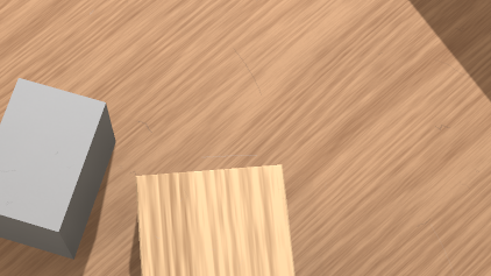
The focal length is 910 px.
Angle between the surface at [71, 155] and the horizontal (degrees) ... 0 degrees
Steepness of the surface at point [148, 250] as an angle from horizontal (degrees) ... 0 degrees
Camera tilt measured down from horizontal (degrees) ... 68 degrees
